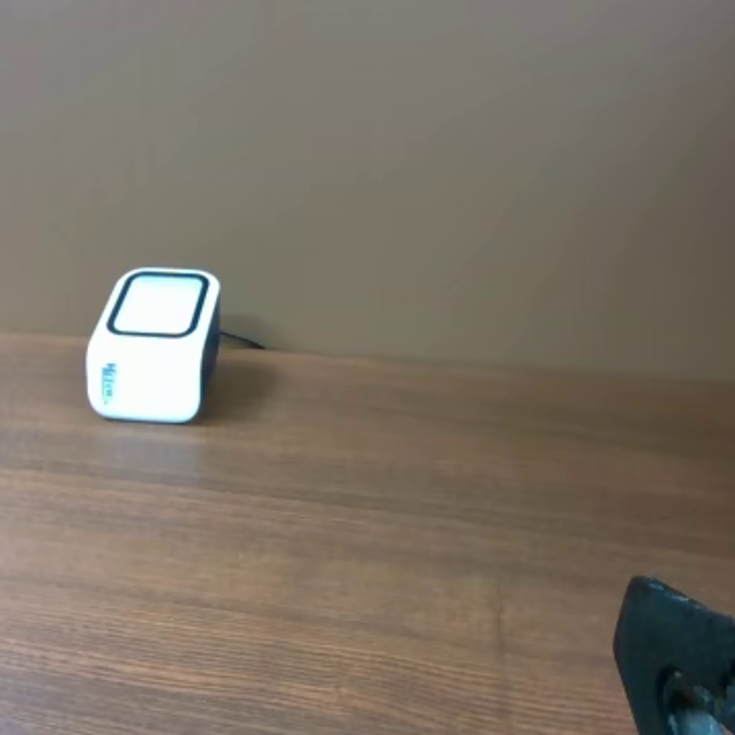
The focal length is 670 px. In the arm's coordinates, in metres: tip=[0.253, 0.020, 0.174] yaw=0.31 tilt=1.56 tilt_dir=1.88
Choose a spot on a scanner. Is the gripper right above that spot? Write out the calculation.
Scanner: pixel (156, 348)
Spot straight below the gripper: below the image
Gap right in the image ≈ -0.105 m
Gap up in the image ≈ 0.389 m
Image right, in the arm's axes = (cos(yaw), sin(yaw)) = (cos(0.31), sin(0.31)) = (0.952, 0.305)
Image up, in the arm's axes = (-sin(yaw), cos(yaw)) = (-0.305, 0.952)
Move = gap right × image right + gap up × image up = -0.105 × (0.952, 0.305) + 0.389 × (-0.305, 0.952) = (-0.219, 0.338) m
Goal = tip + move = (0.253, 0.020) + (-0.219, 0.338) = (0.034, 0.358) m
Length of the move = √((-0.219)² + 0.338²) = 0.403 m
Lined up (within 0.02 m)? 0.403 ≥ 0.02, so no
